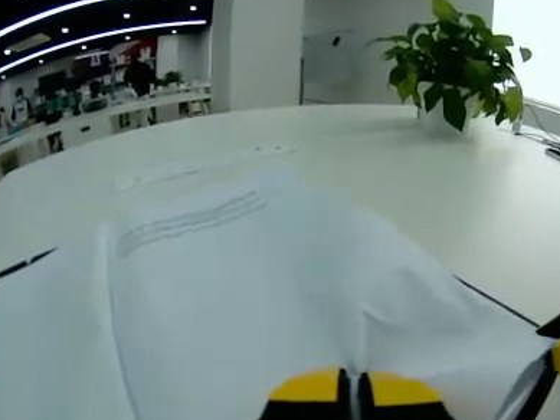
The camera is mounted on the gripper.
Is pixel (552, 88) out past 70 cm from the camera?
yes
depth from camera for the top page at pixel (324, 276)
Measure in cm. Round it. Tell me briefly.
In this image, the depth of the top page at pixel (324, 276) is roughly 17 cm.
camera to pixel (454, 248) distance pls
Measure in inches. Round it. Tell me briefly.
Pixel (454, 248) sits 8 in from the camera.
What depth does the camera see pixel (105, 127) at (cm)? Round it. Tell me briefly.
Pixel (105, 127) is at a depth of 188 cm.
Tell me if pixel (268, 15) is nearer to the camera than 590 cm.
yes
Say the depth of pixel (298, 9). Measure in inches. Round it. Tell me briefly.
The distance from the camera to pixel (298, 9) is 99 in.
